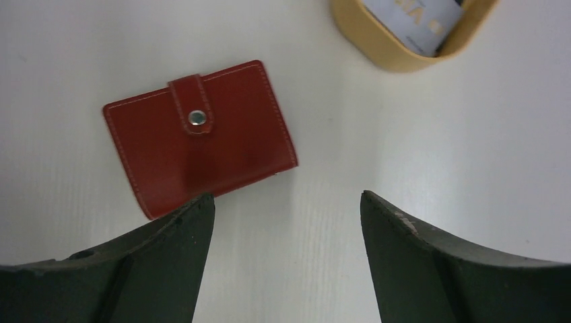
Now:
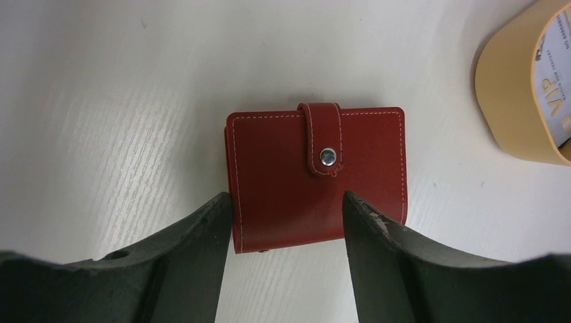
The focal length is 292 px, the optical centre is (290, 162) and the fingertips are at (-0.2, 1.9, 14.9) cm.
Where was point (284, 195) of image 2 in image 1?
[170, 159]
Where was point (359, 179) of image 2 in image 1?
[235, 130]
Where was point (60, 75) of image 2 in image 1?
out of view
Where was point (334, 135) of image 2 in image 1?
[198, 99]
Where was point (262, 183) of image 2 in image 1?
[148, 154]
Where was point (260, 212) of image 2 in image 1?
[154, 178]
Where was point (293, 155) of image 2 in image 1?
[170, 125]
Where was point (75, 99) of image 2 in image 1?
out of view
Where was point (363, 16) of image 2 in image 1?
out of view
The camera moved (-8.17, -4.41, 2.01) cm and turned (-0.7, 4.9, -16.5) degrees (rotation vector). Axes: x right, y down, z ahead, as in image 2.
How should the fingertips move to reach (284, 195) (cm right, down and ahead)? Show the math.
In image 1: (170, 159)
Lens distortion: small
Corrected for the turn = (170, 159) rotated by (0.7, -4.9, 16.5) degrees = (147, 116)
Shift in x = 147 − 284 = -137 px
Pixels from centre = 147 − 290 = -143 px
Depth = (focal length × move right − pixels from centre × move ahead) / shift = (292 × (-8.17) − (-143) × 2.01) / (-137) = (-2385.64 − (-287.43)) / (-137) = -2098.21 / (-137) = 15.3 cm
Right of the camera = (x − centre x) × depth / focal length = (284 − 290) × 15.3 / 292 = -0.3 cm
Down from the camera = (y − centre y) × depth / focal length = (195 − 162) × 15.3 / 292 = 1.7 cm
Offset = (right, down, depth) − fingertips = (-0.3, 1.7, 15.3) − (-0.2, 1.9, 14.9) = (-0.1, -0.2, 0.4) cm
Would closing now pinch that exact spot? yes
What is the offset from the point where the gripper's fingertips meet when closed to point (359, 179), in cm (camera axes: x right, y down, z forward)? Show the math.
In image 1: (235, 130)
Lens distortion: small
Corrected for the turn = (235, 130) rotated by (0.7, -4.9, 16.5) degrees = (221, 108)
Shift in x = 221 − 359 = -138 px
Pixels from centre = 221 − 290 = -69 px
Depth = (focal length × move right − pixels from centre × move ahead) / shift = (292 × (-8.17) − (-69) × 2.01) / (-138) = (-2385.64 − (-138.69)) / (-138) = -2246.95 / (-138) = 16.3 cm
Right of the camera = (x − centre x) × depth / focal length = (359 − 290) × 16.3 / 292 = 3.9 cm
Down from the camera = (y − centre y) × depth / focal length = (179 − 162) × 16.3 / 292 = 0.9 cm
Offset = (right, down, depth) − fingertips = (3.9, 0.9, 16.3) − (-0.2, 1.9, 14.9) = (4.1, -1.0, 1.4) cm
Would closing now pinch that exact spot? no
